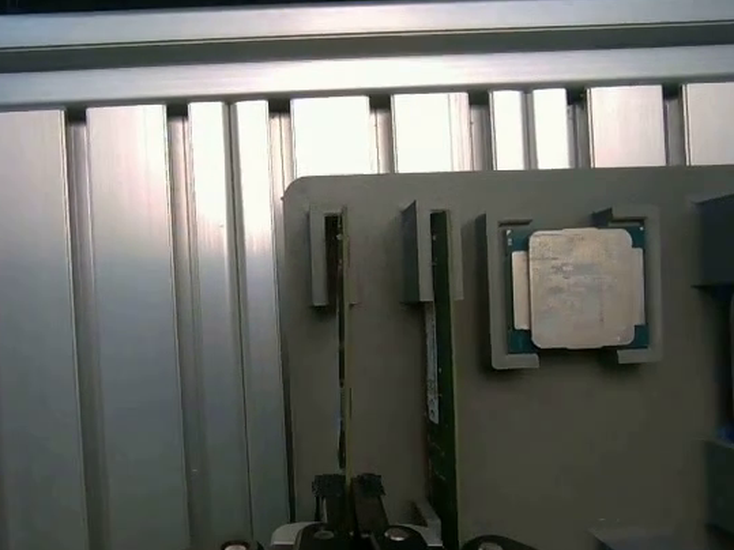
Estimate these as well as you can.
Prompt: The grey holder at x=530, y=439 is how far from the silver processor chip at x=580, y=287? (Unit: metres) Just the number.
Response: 0.061

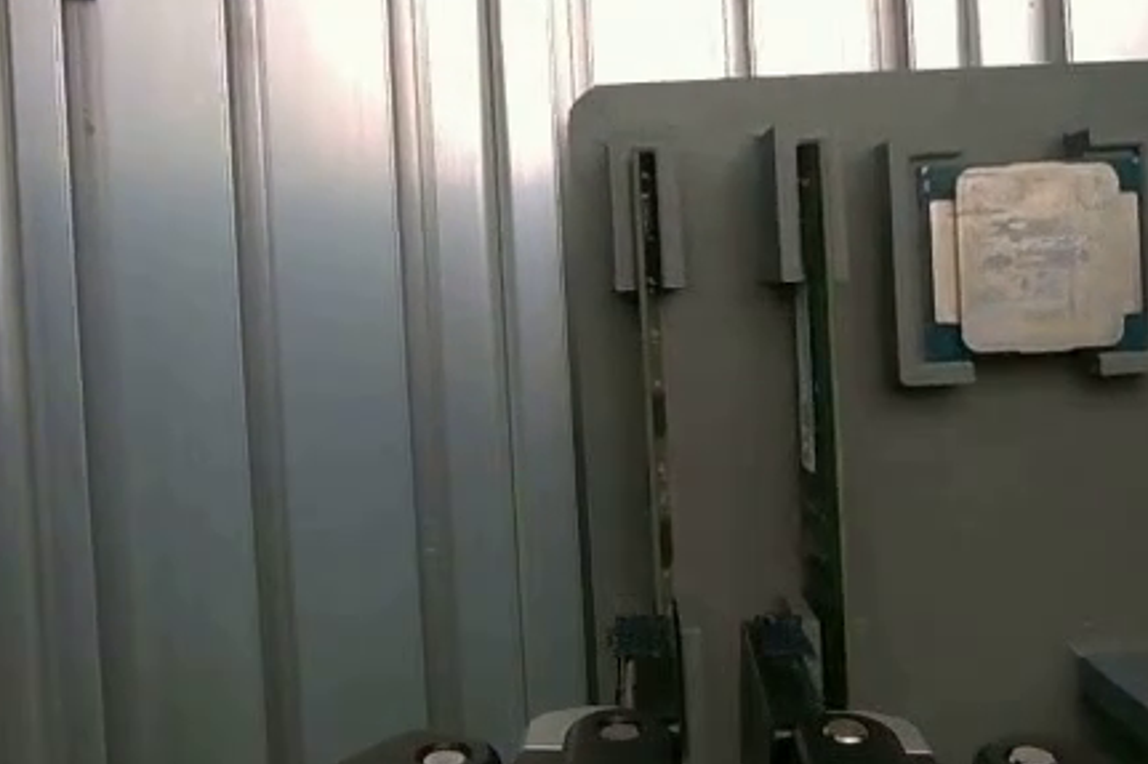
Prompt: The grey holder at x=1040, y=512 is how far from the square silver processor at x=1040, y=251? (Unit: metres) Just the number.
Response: 0.065

